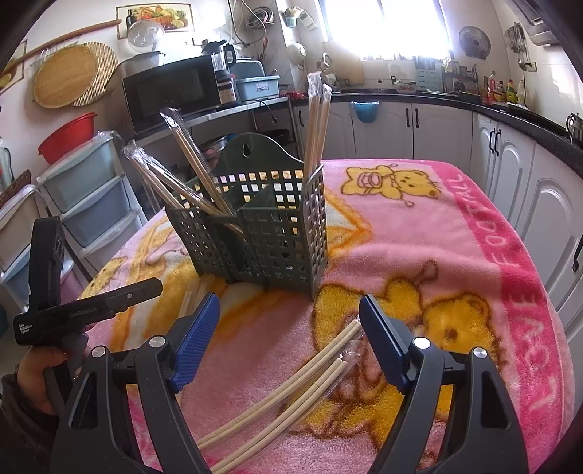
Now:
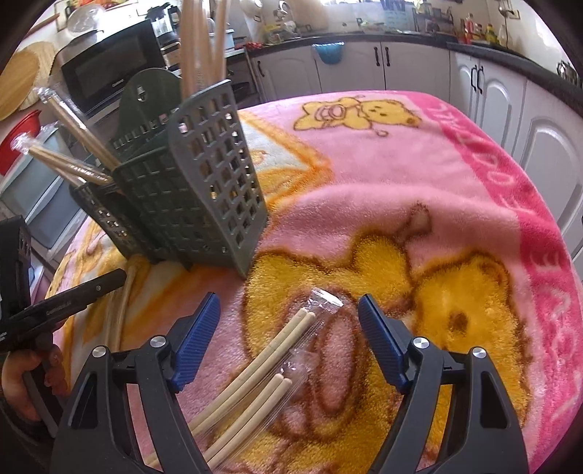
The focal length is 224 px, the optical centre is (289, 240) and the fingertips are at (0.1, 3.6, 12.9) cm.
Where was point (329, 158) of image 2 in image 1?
[370, 223]
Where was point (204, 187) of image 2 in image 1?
[309, 237]
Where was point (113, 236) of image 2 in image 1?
[194, 255]
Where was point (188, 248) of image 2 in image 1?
[274, 275]
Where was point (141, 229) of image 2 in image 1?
[231, 255]
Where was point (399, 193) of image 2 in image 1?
[418, 252]
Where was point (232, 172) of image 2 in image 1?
[318, 228]
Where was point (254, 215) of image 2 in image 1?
[322, 258]
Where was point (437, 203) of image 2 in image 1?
[442, 260]
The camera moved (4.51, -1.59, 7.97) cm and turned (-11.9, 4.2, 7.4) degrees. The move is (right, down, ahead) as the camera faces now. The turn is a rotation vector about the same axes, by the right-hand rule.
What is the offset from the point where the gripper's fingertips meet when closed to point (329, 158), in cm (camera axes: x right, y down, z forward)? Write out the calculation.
In image 1: (370, 223)
Lens distortion: too large to triangulate
Depth ≈ 23.6 cm
Right of the camera ≈ 4.5 cm
Down from the camera ≈ -9.1 cm
Offset = (right, down, depth) - fingertips = (4.5, -9.1, 23.6) - (0.1, 3.6, 12.9) = (4.4, -12.7, 10.7) cm
If I closed now, would that point be between the fingertips? no
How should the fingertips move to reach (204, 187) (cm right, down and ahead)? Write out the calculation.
In image 1: (309, 237)
Lens distortion: too large to triangulate
Depth ≈ 11.1 cm
Right of the camera ≈ -4.5 cm
Down from the camera ≈ -2.8 cm
Offset = (right, down, depth) - fingertips = (-4.5, -2.8, 11.1) - (0.1, 3.6, 12.9) = (-4.6, -6.4, -1.8) cm
If I closed now, would that point be between the fingertips? no
